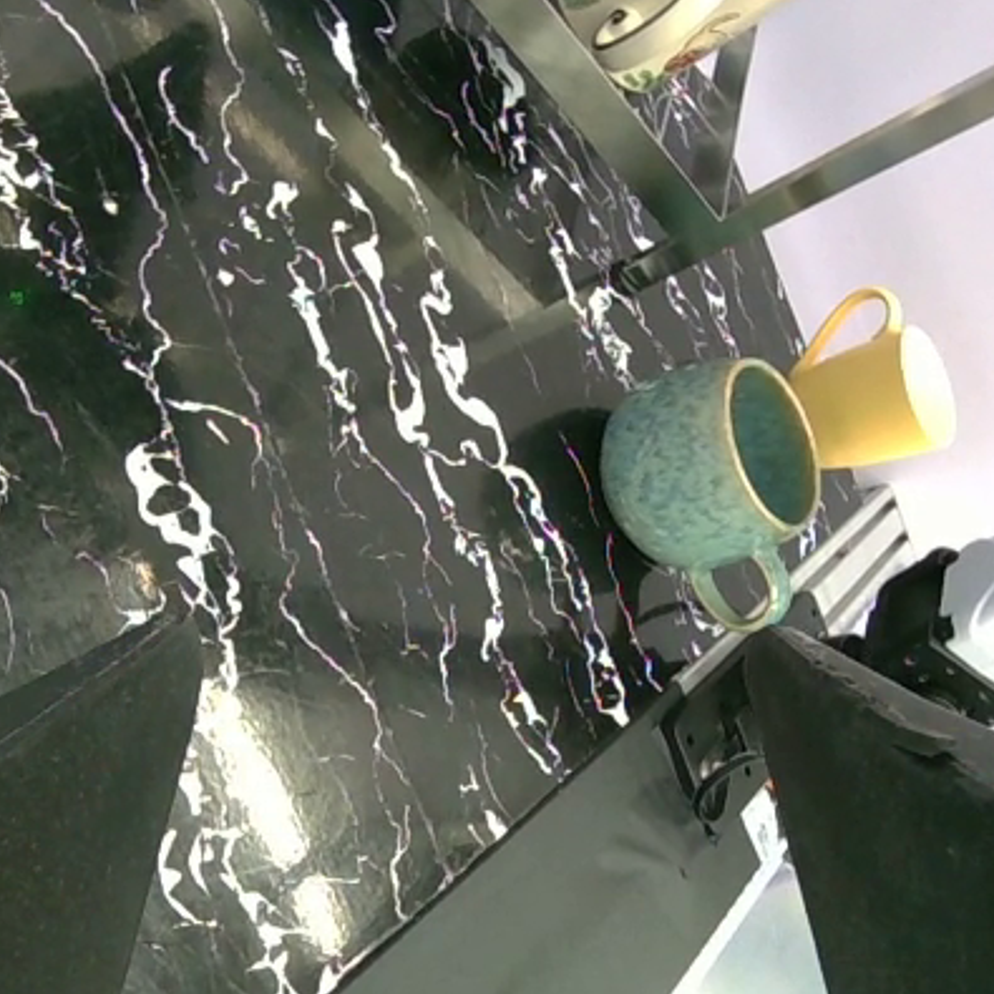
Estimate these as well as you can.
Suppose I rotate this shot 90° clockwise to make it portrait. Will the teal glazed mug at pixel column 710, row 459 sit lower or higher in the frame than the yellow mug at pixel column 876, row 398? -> Higher
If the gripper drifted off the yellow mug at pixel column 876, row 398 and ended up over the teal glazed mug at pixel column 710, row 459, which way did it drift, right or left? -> Left
